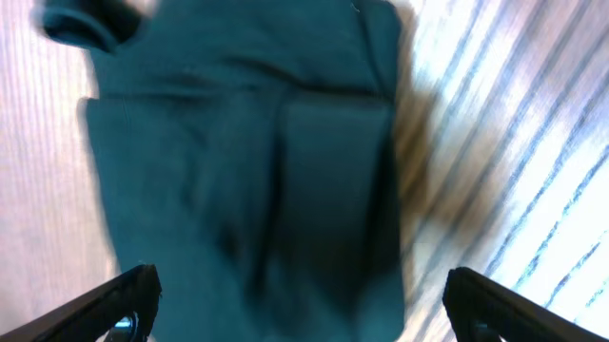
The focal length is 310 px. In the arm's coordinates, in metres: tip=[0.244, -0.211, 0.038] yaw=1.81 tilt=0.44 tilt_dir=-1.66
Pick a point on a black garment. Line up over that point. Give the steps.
Black garment: at (240, 115)
Where the gripper would land: (342, 225)
Error right in the image: about -0.050 m
Error up in the image: about 0.044 m
Image right, in the arm's axes = (cos(yaw), sin(yaw)) = (cos(1.81), sin(1.81)) = (-0.237, 0.972)
Image up, in the arm's axes = (-sin(yaw), cos(yaw)) = (-0.972, -0.237)
Move = error right * image right + error up * image up = -0.050 * (-0.237, 0.972) + 0.044 * (-0.972, -0.237) = (-0.031, -0.059) m
Target = tip + move = (0.244, -0.211) + (-0.031, -0.059) = (0.213, -0.270) m
Length of the move = sqrt((-0.031)^2 + (-0.059)^2) = 0.067 m
Lined up to begin with (within 0.02 m)? 0.067 >= 0.02, so no
